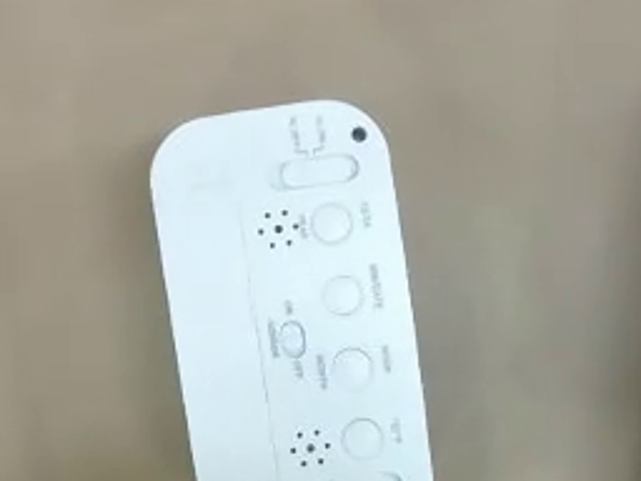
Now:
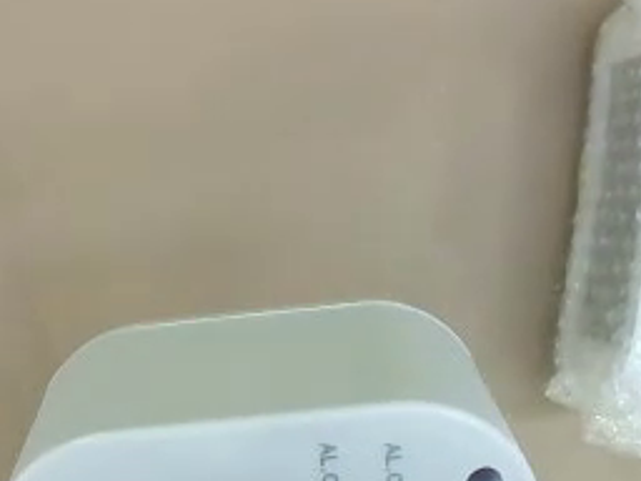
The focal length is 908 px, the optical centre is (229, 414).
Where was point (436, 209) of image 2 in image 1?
[514, 339]
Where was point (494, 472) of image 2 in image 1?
moved
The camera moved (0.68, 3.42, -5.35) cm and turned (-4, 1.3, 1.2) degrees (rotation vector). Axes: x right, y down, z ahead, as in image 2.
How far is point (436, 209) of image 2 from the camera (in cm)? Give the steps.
Match in image 1: (514, 339)
Lens distortion: too large to triangulate
Depth ~ 35.7 cm
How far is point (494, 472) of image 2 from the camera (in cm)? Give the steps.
Match in image 1: it moved, so can't triangulate
Depth ~ 10.4 cm
